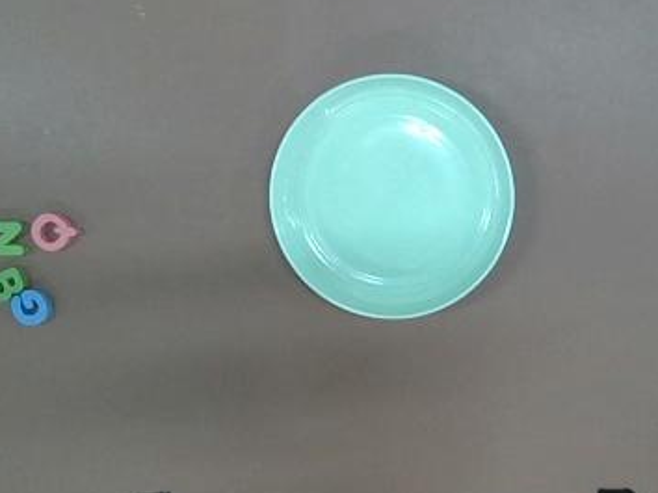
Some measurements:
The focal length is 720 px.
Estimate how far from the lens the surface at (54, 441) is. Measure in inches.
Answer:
Close to 27.2 in.
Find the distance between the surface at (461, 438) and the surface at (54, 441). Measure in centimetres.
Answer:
Somewhere around 36.8 cm.
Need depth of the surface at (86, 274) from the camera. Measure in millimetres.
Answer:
Roughly 660 mm.
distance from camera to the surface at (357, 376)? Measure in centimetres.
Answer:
63.2 cm from the camera.
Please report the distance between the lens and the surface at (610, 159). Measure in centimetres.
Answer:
The surface at (610, 159) sits about 56.7 cm away.
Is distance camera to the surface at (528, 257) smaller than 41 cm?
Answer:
no
